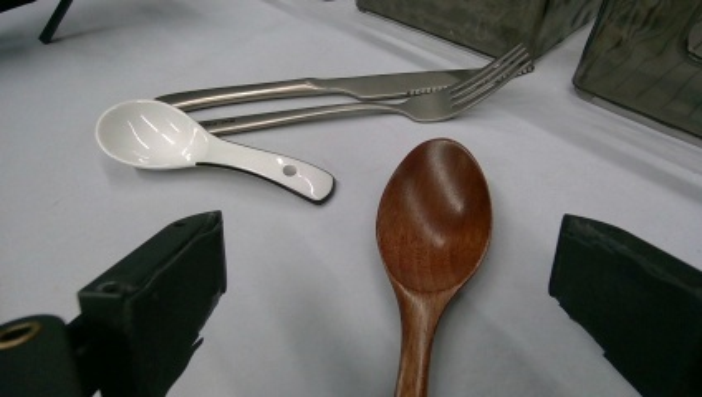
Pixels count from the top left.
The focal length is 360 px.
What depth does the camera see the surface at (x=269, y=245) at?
0.149 meters.
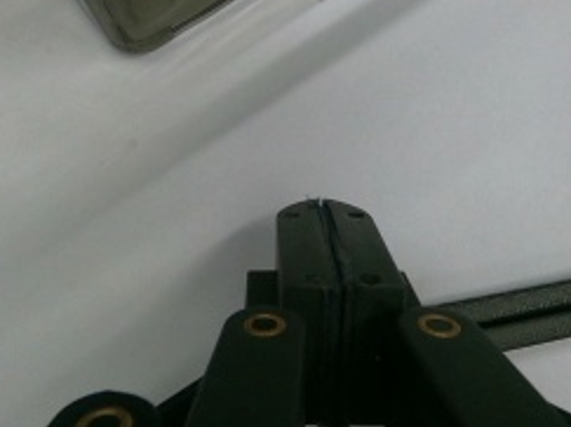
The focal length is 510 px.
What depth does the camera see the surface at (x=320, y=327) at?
0.076 meters.
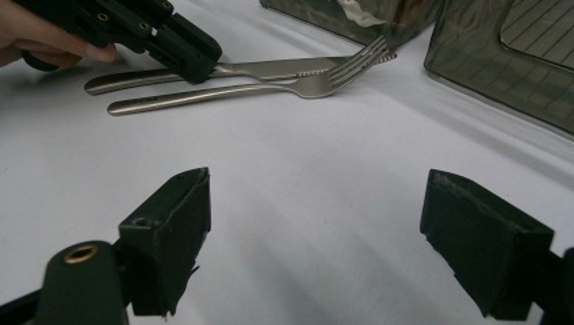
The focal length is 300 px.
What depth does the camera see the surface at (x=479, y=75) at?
0.163 meters.
